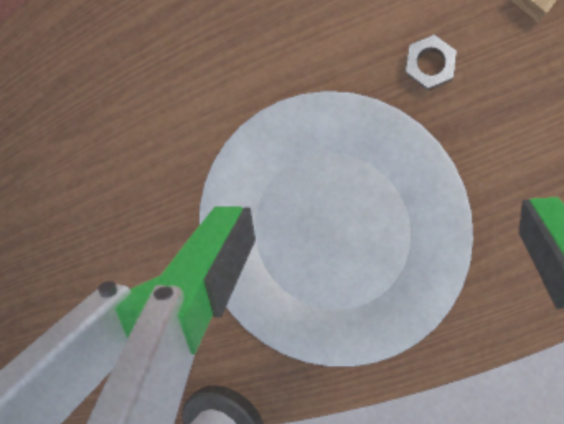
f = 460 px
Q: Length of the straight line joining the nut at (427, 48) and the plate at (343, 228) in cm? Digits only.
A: 17.0
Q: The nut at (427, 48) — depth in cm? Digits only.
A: 34.3
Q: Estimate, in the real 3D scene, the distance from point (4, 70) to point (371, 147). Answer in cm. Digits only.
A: 50.3
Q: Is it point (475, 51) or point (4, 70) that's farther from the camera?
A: point (4, 70)
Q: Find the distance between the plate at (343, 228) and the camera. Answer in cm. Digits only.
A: 39.6
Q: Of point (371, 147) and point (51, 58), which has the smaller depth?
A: point (371, 147)
